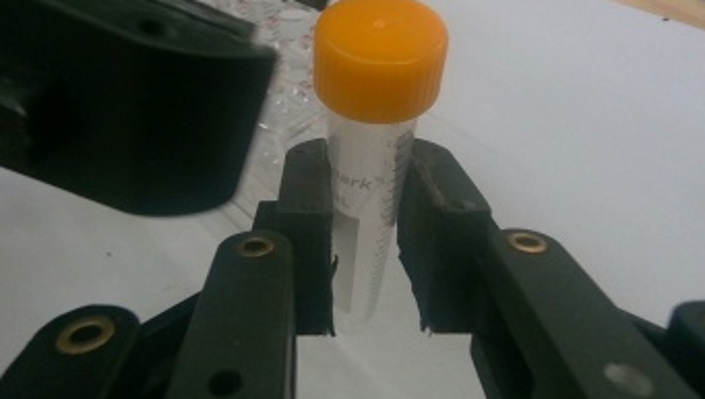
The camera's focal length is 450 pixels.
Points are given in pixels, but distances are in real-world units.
- direct distance point 404,19–point 675,1: 473 millimetres
- point 646,168 depth (from camera): 245 millimetres
- point 369,154 observed depth: 73 millimetres
- point 675,1 z distance from camera: 409 millimetres
- measured depth of point 404,19: 62 millimetres
- Euclidean point 623,9–point 73,294: 421 millimetres
- sensor-to-point 623,9 distance: 357 millimetres
- point 42,275 z-depth: 194 millimetres
